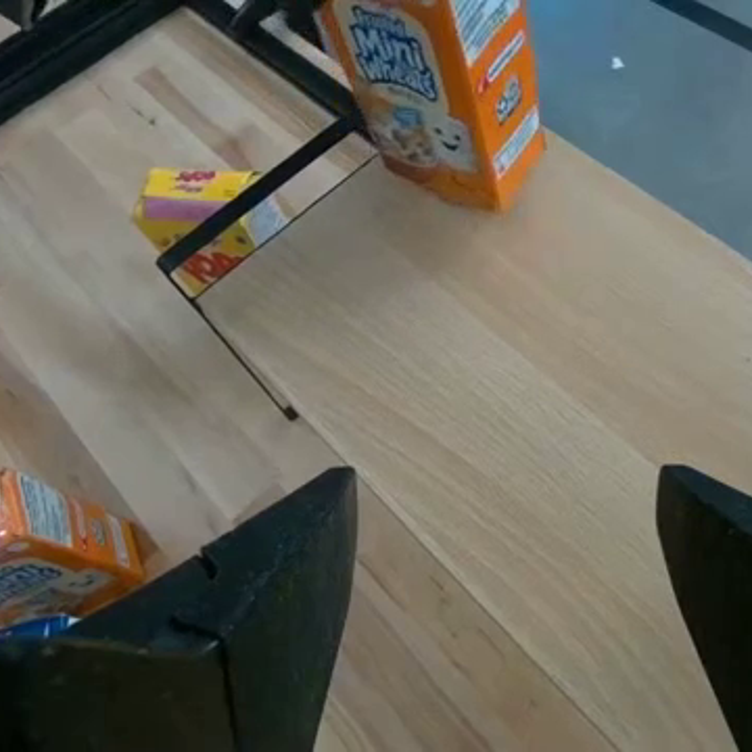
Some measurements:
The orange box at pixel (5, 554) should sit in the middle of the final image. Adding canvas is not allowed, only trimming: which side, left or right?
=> Right.
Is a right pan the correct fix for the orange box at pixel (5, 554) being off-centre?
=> No.
